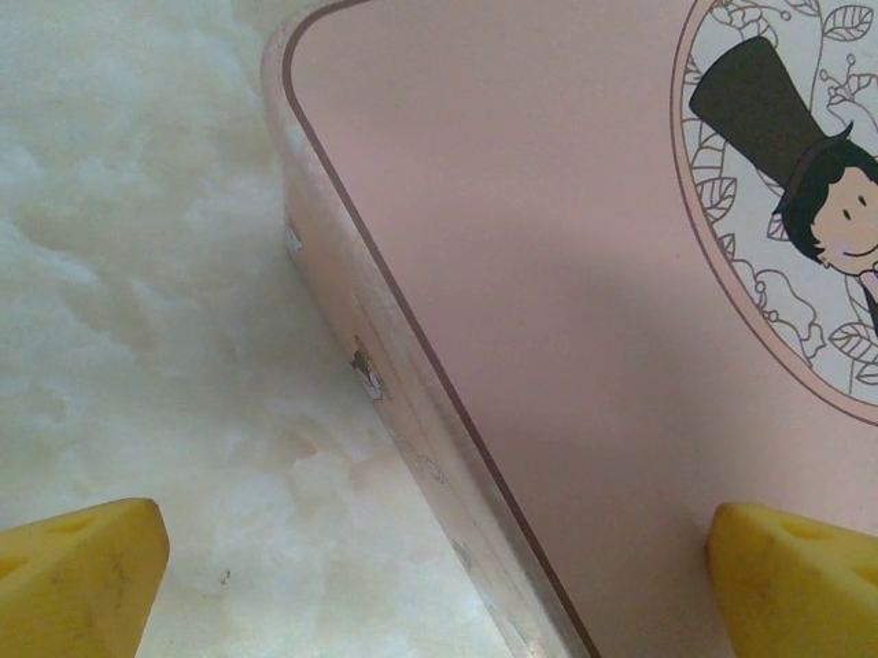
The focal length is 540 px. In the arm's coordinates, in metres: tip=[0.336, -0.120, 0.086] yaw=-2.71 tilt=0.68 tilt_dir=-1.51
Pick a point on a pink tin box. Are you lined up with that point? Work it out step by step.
Pink tin box: at (583, 222)
Where the gripper would land if lowered vertically: (364, 485)
Error right in the image ≈ 0.026 m
Error up in the image ≈ 0.056 m
Image right, in the arm's axes = (cos(yaw), sin(yaw)) = (cos(-2.71), sin(-2.71)) = (-0.908, -0.418)
Image up, in the arm's axes = (-sin(yaw), cos(yaw)) = (0.418, -0.908)
Move = error right × image right + error up × image up = 0.026 × (-0.908, -0.418) + 0.056 × (0.418, -0.908) = (0.000, -0.062) m
New position = tip + move = (0.336, -0.120) + (0.000, -0.062) = (0.336, -0.182) m
Distance to move = √(0.000² + (-0.062)²) = 0.062 m
Lined up (within 0.02 m)? 0.062 ≥ 0.02, so no
